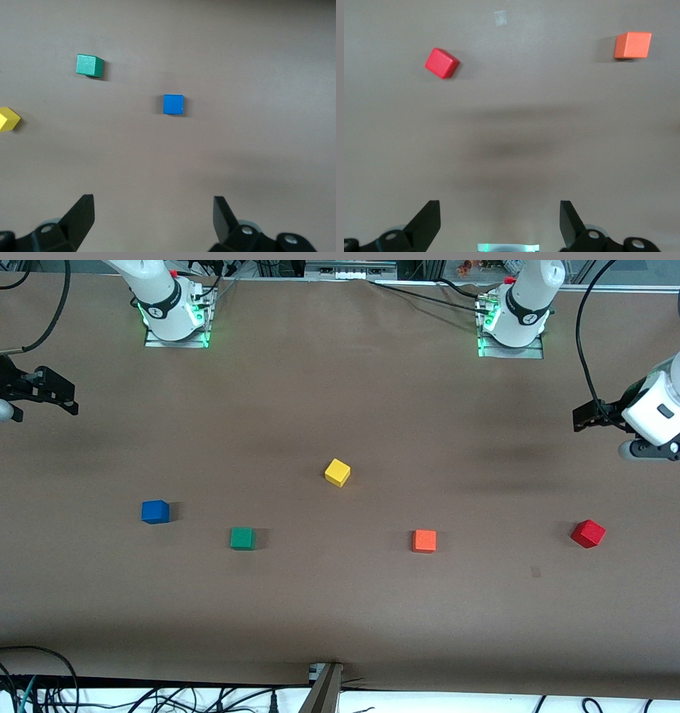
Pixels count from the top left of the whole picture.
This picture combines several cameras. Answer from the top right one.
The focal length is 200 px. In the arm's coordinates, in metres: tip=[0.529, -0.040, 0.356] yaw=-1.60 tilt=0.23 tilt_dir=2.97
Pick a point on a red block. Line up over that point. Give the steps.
Red block: pixel (442, 63)
Where the gripper would land: (514, 108)
Error right in the image ≈ -0.148 m
Error up in the image ≈ 0.109 m
Image right, in the arm's axes = (cos(yaw), sin(yaw)) = (cos(-1.60), sin(-1.60)) = (-0.029, -1.000)
Image up, in the arm's axes = (-sin(yaw), cos(yaw)) = (1.000, -0.029)
Move = error right × image right + error up × image up = -0.148 × (-0.029, -1.000) + 0.109 × (1.000, -0.029) = (0.113, 0.145) m
Target = tip + move = (0.529, -0.040) + (0.113, 0.145) = (0.642, 0.105) m
Length of the move = √(0.113² + 0.145²) = 0.184 m
Lined up before moving (within 0.02 m)? 0.184 ≥ 0.02, so no
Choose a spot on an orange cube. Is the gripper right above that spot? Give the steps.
Orange cube: pixel (632, 45)
Where the gripper would land: (514, 108)
Error right in the image ≈ 0.249 m
Error up in the image ≈ 0.139 m
Image right, in the arm's axes = (cos(yaw), sin(yaw)) = (cos(-1.60), sin(-1.60)) = (-0.029, -1.000)
Image up, in the arm's axes = (-sin(yaw), cos(yaw)) = (1.000, -0.029)
Move = error right × image right + error up × image up = 0.249 × (-0.029, -1.000) + 0.139 × (1.000, -0.029) = (0.132, -0.253) m
Target = tip + move = (0.529, -0.040) + (0.132, -0.253) = (0.661, -0.293) m
Length of the move = √(0.132² + (-0.253)²) = 0.285 m
Lined up (within 0.02 m)? 0.285 ≥ 0.02, so no
